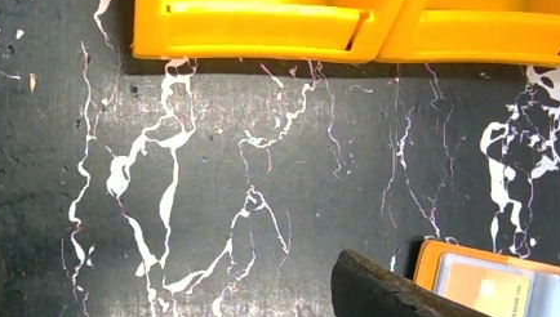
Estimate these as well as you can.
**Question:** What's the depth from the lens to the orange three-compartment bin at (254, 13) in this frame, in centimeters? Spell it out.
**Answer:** twenty-six centimetres

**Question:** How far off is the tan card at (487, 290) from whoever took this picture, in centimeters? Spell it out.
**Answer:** thirty-three centimetres

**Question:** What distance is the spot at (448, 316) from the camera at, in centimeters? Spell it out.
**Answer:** ten centimetres

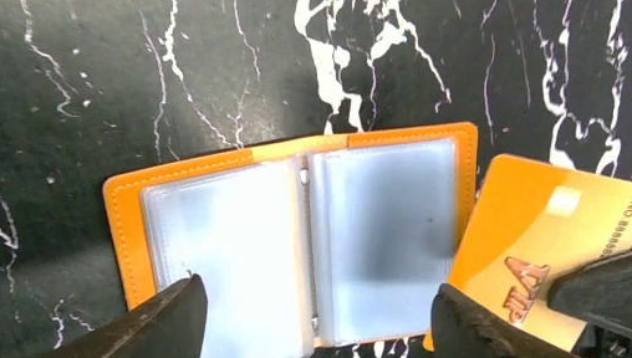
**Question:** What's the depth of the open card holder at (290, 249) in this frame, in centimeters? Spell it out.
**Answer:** twenty-three centimetres

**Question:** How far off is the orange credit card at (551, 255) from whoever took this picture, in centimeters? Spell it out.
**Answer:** eighteen centimetres

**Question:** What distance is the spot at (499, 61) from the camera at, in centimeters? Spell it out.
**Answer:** twenty-seven centimetres

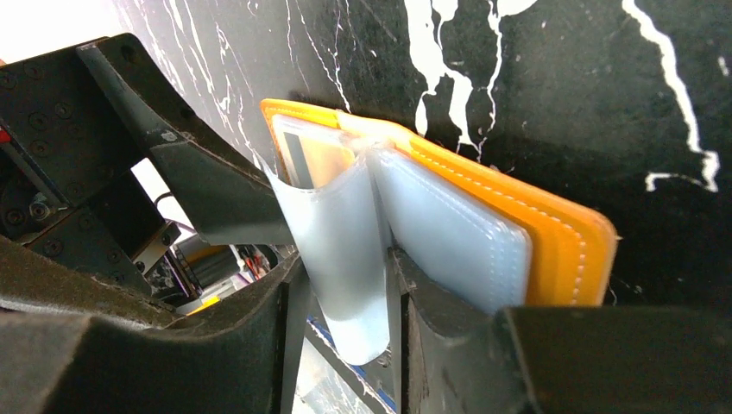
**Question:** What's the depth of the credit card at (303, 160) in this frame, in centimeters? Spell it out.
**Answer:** sixteen centimetres

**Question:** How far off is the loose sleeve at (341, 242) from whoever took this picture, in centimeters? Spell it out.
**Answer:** twelve centimetres

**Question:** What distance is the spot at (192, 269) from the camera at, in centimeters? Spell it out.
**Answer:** thirty-eight centimetres

